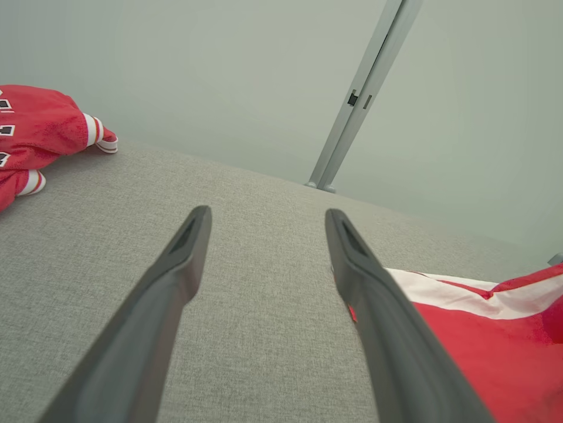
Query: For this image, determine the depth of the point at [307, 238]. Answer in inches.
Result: 12.8
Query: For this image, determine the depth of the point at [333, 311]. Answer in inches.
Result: 10.0
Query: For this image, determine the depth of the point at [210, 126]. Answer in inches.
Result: 24.0
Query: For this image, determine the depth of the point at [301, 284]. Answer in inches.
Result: 10.5
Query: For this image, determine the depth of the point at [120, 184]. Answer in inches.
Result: 11.2
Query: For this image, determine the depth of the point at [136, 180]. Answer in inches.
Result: 11.9
